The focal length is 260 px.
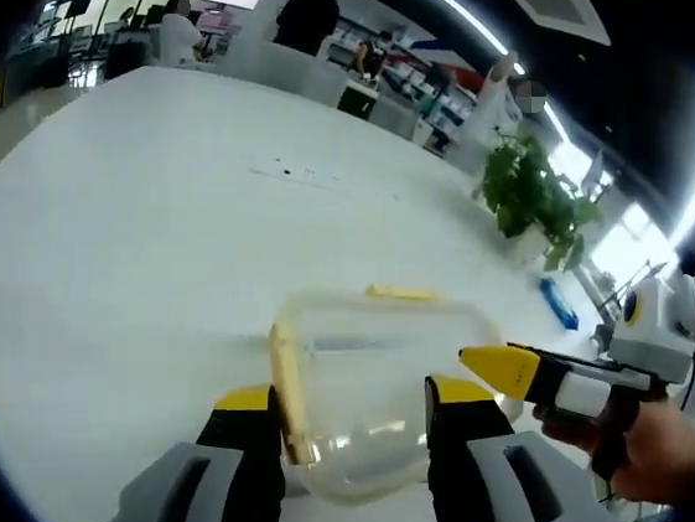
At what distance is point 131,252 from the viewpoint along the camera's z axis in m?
0.163

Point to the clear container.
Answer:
(377, 392)

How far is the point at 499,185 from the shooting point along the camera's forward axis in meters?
0.583

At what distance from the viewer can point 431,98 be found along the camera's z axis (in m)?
3.568

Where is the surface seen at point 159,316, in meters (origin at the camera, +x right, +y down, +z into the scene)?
(-0.131, 0.038, 0.145)

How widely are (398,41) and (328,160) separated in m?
4.719

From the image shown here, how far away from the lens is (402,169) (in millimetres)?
642

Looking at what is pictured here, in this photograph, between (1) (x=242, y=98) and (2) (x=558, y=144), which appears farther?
(2) (x=558, y=144)

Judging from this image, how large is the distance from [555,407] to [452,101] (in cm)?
501.5

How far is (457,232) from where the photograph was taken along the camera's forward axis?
512 mm

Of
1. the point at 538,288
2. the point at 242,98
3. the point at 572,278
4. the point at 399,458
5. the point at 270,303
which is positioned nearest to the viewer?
the point at 399,458

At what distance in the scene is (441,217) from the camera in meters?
0.525

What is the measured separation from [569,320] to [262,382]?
74.8 centimetres

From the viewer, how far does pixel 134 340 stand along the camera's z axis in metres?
0.123

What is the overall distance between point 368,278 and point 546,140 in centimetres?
601.7

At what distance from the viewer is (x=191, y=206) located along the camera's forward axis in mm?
229

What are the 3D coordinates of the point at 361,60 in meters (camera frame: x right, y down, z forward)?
(0.178, -2.925, 3.007)

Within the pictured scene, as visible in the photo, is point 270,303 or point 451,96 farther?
point 451,96
